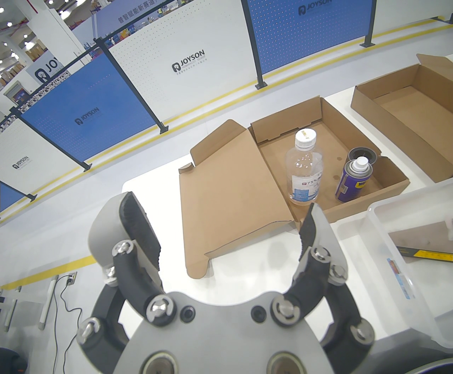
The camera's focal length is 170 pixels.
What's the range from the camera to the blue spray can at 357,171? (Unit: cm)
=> The camera is 28.5 cm from the blue spray can at 357,171.
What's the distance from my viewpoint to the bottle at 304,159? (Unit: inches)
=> Roughly 10.9 in.
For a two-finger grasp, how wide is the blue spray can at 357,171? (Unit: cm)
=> Around 4.5 cm, I'd say.
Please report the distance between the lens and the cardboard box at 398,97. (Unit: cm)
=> It's roughly 44.3 cm from the lens.
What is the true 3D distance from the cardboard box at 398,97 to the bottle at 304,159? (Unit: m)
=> Roughly 0.465 m.
